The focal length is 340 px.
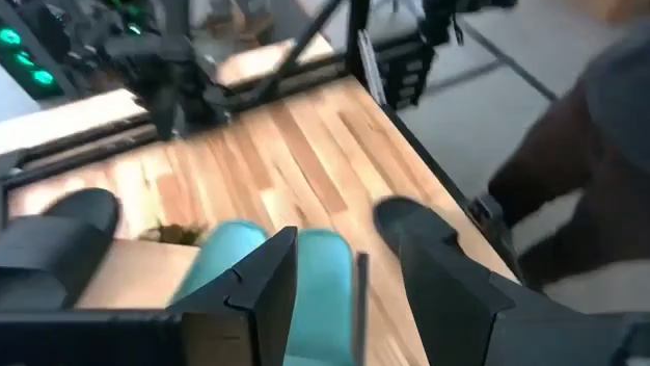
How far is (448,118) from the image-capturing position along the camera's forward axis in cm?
191.7

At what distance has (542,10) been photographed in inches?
101.27

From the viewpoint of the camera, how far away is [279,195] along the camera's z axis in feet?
2.016

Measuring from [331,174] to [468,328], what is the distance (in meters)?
0.581

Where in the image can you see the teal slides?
(229, 260)

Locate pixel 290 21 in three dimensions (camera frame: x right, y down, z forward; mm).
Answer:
(-242, -1122, 2336)

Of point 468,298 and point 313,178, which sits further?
point 313,178

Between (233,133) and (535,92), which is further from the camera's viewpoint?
(535,92)

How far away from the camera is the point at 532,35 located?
7.832ft

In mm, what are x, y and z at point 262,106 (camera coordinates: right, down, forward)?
(-138, -167, 738)

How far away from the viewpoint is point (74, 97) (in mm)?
1639

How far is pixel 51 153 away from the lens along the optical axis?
2.110 feet

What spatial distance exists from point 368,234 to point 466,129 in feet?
5.010

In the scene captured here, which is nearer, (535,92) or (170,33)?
(170,33)

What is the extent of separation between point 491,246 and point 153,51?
624 millimetres

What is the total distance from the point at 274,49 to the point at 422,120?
126.4cm

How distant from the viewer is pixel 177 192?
2.011 feet

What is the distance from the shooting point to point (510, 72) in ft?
7.071
